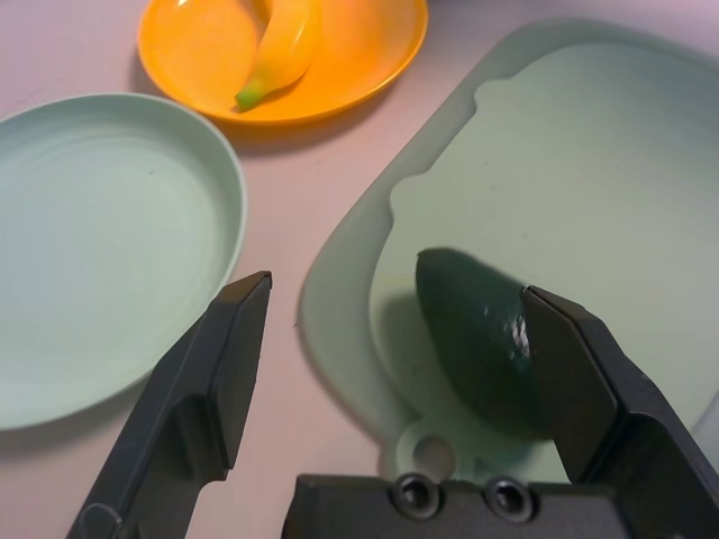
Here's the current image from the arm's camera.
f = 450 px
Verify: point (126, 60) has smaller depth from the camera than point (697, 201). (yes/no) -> no
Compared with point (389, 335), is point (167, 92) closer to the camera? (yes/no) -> no
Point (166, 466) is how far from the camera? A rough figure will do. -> 73mm
